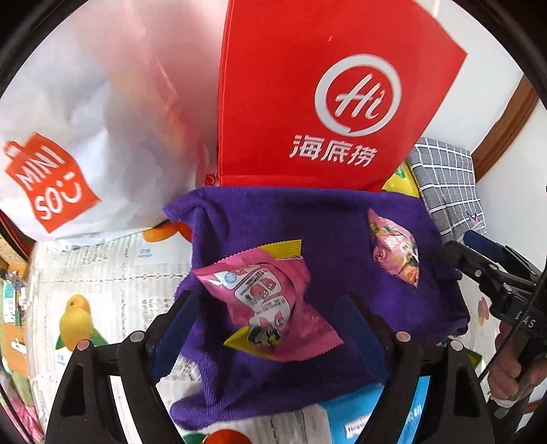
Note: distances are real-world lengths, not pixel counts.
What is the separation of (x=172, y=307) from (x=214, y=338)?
0.211ft

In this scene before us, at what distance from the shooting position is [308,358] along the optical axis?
144mm

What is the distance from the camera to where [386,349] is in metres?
0.063

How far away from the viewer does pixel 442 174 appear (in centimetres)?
29.6

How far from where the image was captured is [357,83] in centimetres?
12.2

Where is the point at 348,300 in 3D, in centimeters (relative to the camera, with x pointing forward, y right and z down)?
(10.2, 4.1, 3.3)

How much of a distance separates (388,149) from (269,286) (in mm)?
195

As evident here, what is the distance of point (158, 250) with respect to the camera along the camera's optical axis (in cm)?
19.6

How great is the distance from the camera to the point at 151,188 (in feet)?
0.514

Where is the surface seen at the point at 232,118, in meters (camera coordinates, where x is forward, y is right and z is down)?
(0.143, -0.030, -0.092)

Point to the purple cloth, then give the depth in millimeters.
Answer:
[328,232], 239 millimeters

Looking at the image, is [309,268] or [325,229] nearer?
[309,268]

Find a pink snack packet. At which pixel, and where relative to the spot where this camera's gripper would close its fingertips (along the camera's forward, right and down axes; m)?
(270, 304), offset (-0.007, 0.000, 0.006)

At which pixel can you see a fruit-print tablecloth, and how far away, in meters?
(103, 290), 0.160 meters

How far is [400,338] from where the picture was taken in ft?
0.217

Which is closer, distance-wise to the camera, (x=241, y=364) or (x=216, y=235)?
(x=241, y=364)

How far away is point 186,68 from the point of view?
0.524 feet

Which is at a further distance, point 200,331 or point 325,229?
point 325,229

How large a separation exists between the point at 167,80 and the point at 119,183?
0.357ft

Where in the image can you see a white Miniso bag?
(68, 137)

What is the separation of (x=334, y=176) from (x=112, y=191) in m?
0.219
